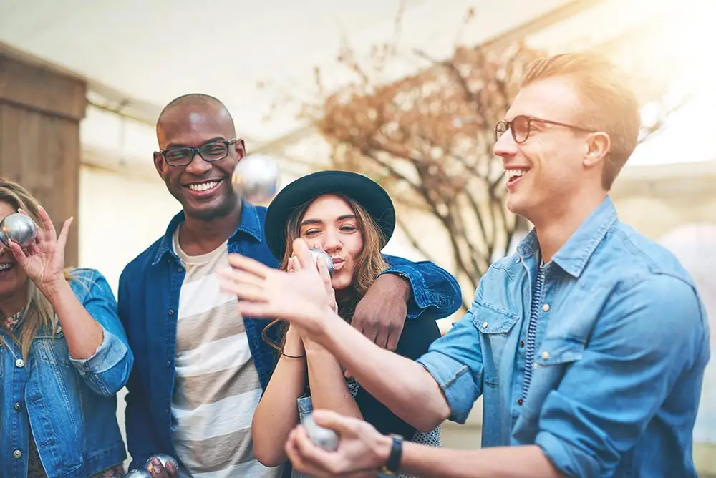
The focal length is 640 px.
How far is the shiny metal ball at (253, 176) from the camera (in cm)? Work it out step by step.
Endpoints: (255, 154), (256, 205)
Physical span ~ 14.6 cm
Span in the image = sqrt((256 - 255)**2 + (205 - 154)**2) = 51 px
Depth = focal length * physical span / span in the image = 640 * 14.6 / 51 = 183.2 cm
